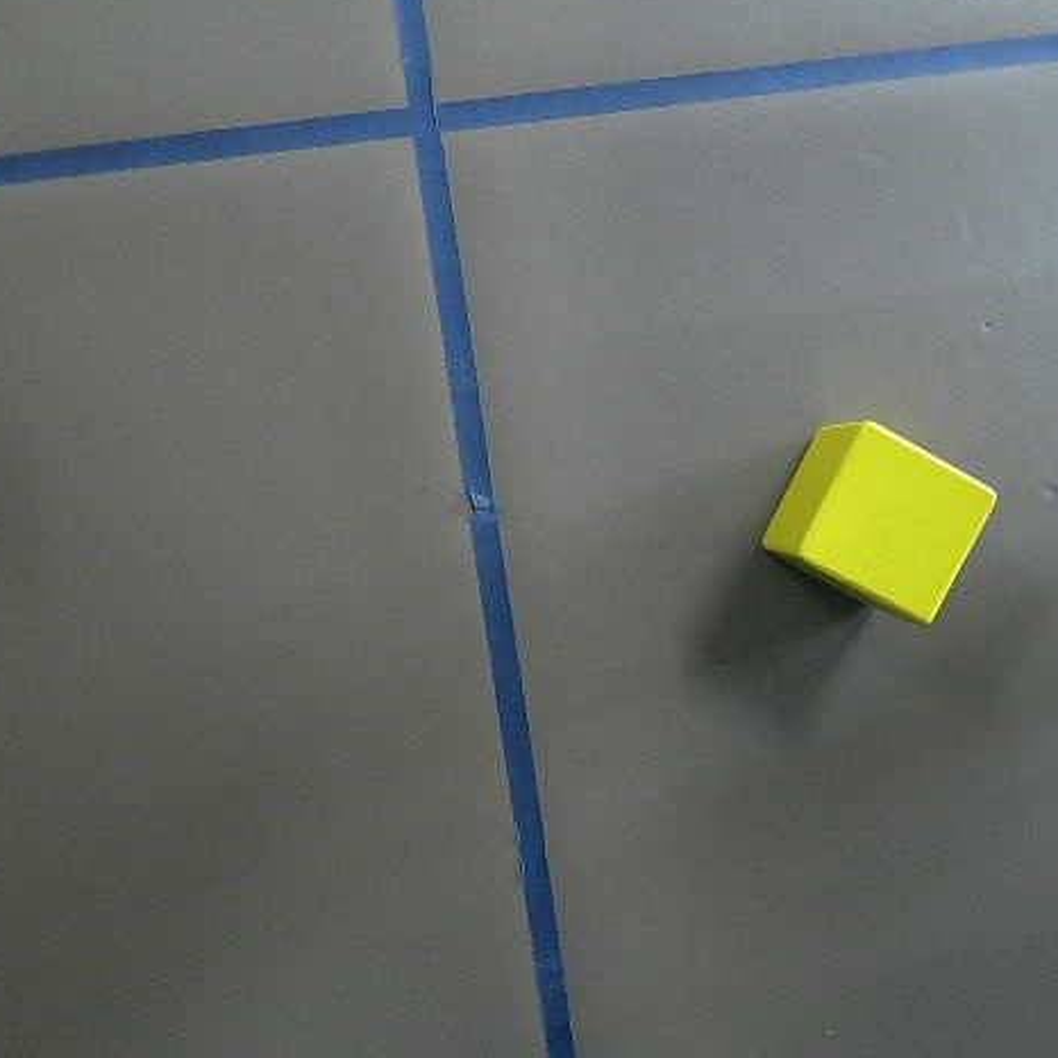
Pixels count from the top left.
[request] If only the right half of the picture were blacked out, would the yellow block at (882,518) be mostly blacked out too?
[reply] yes
[request] Is the yellow block at (882,518) closest to the left or right edge of the photo?
[reply] right
